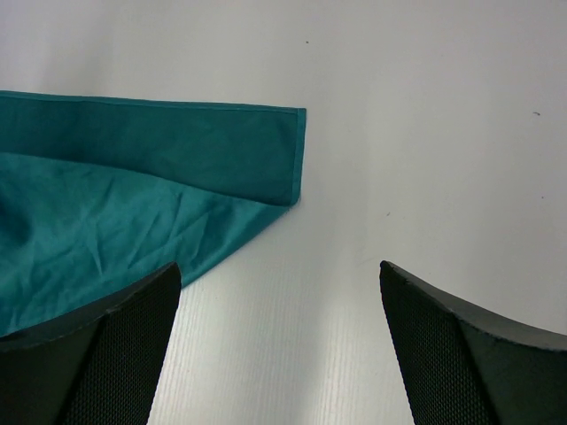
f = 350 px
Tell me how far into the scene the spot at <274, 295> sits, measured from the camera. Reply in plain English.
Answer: The spot at <274, 295> sits about 36.0 cm away.
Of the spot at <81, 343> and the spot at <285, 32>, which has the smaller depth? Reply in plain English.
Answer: The spot at <81, 343>, I think.
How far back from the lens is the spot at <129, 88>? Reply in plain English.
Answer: Maybe 40.6 cm.
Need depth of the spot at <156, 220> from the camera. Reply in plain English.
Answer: 37.8 cm, roughly.
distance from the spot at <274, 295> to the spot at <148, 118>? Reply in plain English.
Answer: It comes to 24.6 cm.
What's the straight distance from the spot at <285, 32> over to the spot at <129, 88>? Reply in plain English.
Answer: The distance is about 19.5 cm.
